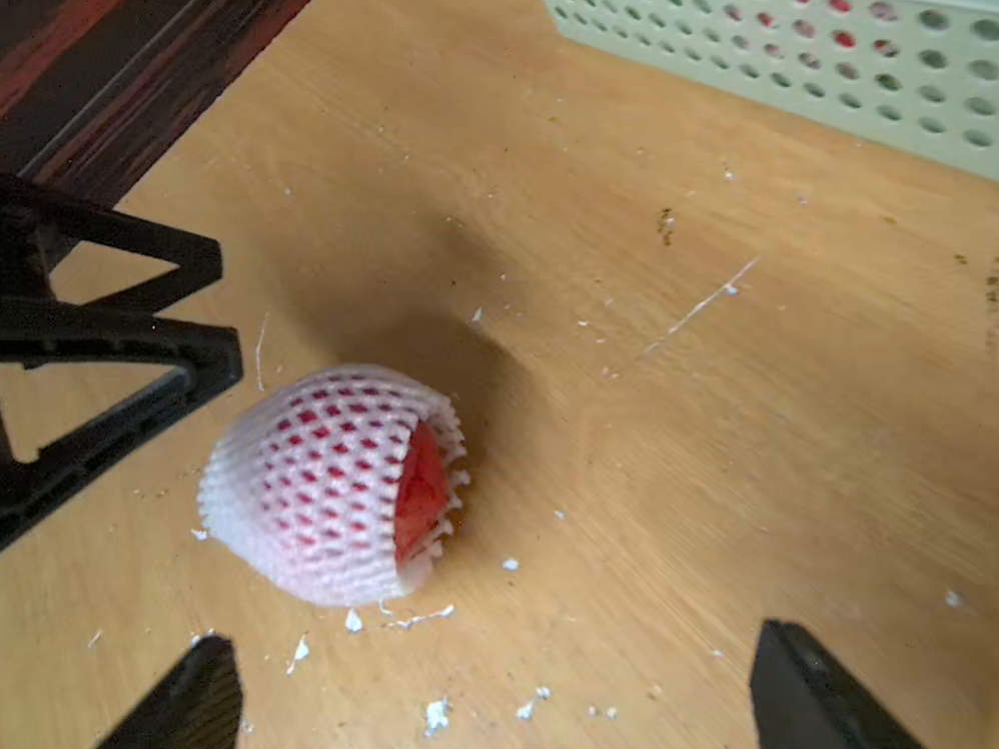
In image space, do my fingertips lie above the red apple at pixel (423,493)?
No.
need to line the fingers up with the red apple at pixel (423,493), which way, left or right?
left
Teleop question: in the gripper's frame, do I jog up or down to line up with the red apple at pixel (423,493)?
Down.
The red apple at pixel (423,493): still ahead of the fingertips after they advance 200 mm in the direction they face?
No.
